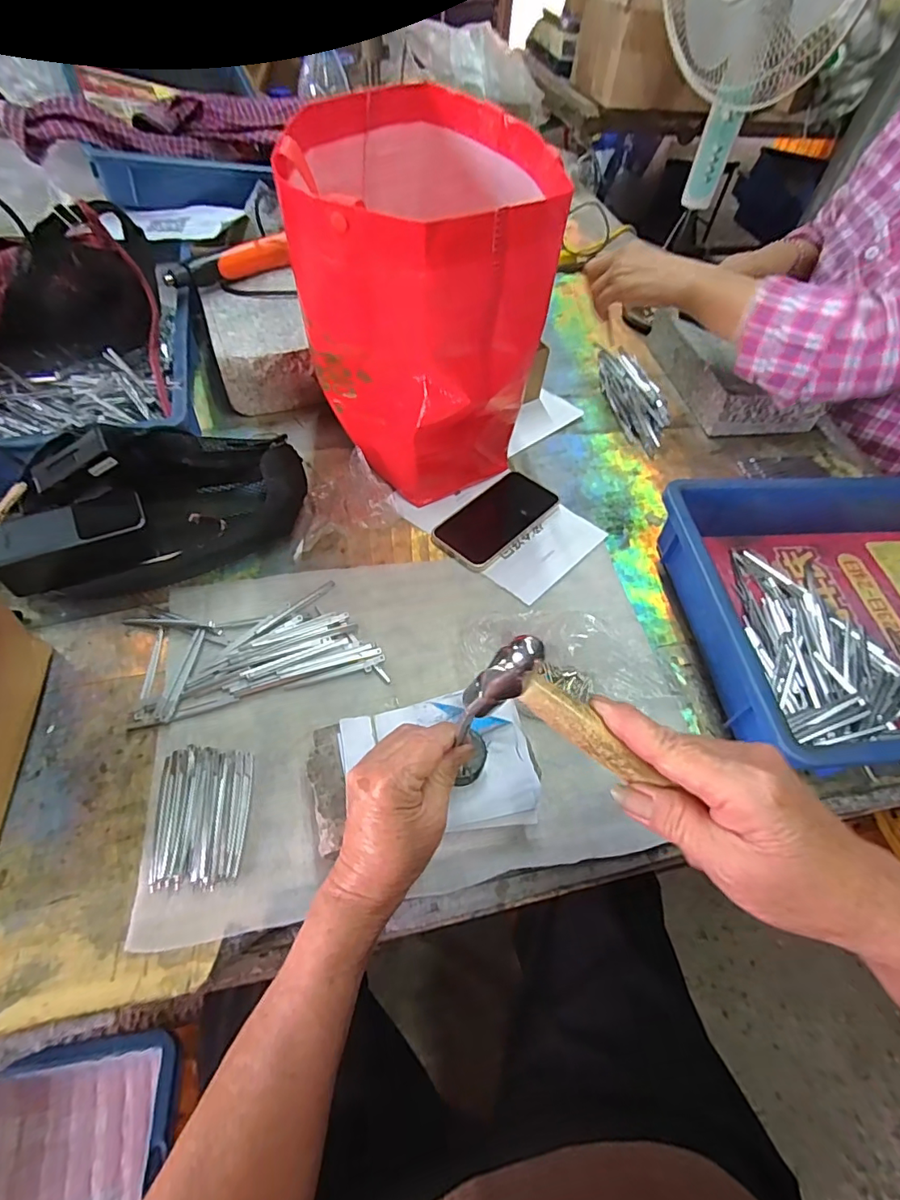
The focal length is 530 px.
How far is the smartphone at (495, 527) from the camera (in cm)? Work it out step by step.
Edges: (450, 556), (543, 486)
True size across the line of sight: about 13.0 cm
Size in pixels = sqrt((543 - 450)^2 + (556 - 486)^2) = 116 px
Distance from the camera = focal length * true size / size in pixels = 530 * 13.0 / 116 = 59.4 cm
